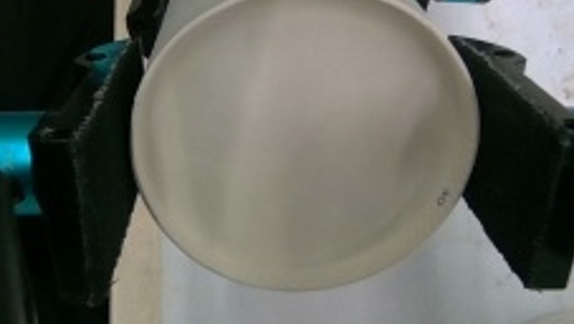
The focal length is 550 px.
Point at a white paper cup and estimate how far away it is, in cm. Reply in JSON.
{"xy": [304, 120], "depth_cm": 8.2}
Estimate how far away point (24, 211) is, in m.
0.08
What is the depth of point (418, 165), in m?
0.09
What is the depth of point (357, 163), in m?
0.09
